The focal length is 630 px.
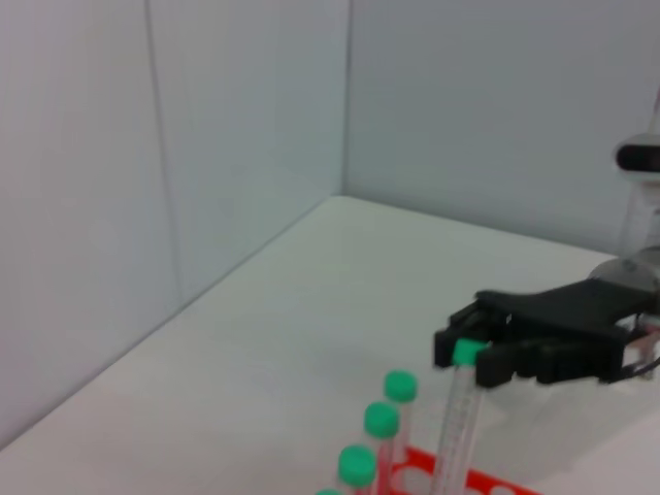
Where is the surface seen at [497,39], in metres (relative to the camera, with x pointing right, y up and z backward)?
(0.209, 0.253, -0.760)

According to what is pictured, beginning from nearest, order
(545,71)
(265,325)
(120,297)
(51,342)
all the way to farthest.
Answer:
(51,342)
(120,297)
(265,325)
(545,71)

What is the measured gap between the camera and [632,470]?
496 mm

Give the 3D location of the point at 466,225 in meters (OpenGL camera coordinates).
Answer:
(0.196, 0.034, -0.859)

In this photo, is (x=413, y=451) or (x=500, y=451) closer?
(x=413, y=451)

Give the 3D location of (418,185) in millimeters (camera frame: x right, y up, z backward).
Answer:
(134, 92, -886)

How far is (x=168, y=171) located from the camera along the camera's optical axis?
22.42 inches

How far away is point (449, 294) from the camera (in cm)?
70.4

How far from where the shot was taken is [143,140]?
1.736 feet

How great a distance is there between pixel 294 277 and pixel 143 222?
21.0 cm

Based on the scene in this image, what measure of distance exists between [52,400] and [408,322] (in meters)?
0.343

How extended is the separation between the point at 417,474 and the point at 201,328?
287 mm

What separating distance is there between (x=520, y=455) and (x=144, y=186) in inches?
15.07

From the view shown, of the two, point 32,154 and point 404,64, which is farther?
point 404,64

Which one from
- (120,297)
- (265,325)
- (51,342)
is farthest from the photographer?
(265,325)

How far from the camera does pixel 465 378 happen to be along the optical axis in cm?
30.2

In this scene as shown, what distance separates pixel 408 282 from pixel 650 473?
1.018 feet

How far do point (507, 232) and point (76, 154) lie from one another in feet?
1.872

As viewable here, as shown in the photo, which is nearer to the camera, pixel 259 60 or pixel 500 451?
pixel 500 451

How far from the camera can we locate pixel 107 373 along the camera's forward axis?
0.563m

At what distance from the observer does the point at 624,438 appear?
526 mm

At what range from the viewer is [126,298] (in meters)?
0.567

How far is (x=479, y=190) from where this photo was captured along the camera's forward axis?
853 mm
